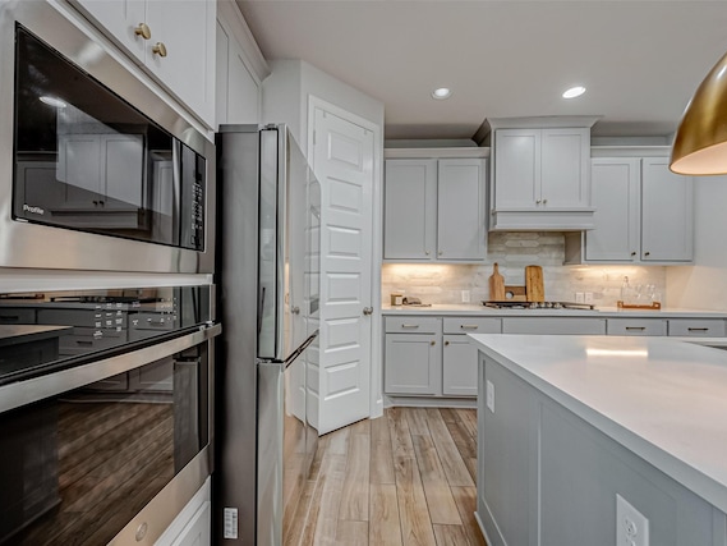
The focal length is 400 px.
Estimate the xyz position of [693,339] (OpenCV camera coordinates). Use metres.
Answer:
(1.68, 0.34, 2.05)

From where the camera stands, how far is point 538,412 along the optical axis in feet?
3.99

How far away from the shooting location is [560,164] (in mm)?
3673

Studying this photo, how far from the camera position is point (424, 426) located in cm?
310

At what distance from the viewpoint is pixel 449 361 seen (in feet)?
11.5

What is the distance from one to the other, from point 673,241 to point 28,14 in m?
4.66

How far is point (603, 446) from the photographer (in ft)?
2.89

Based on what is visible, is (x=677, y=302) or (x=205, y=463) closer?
(x=205, y=463)

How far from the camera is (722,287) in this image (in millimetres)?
3472

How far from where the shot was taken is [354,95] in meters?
3.10

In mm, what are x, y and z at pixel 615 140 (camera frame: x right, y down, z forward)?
(2569, -1357, 4096)

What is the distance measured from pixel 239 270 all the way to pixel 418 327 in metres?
2.47

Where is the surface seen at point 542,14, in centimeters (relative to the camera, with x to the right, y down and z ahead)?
(101, -146, 226)

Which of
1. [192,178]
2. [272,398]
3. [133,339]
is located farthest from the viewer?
[272,398]

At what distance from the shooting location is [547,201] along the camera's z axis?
12.0ft

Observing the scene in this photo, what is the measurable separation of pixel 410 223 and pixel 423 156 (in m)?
0.65

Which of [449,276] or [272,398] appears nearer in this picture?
[272,398]

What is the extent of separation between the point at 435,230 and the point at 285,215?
8.88 feet

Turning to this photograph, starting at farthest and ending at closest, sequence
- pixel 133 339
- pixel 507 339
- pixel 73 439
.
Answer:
pixel 507 339 → pixel 133 339 → pixel 73 439

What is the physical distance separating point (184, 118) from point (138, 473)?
0.84m

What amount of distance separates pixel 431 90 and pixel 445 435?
2.65m

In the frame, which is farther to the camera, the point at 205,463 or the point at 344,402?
the point at 344,402

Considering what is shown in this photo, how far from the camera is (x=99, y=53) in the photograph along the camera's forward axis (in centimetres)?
67
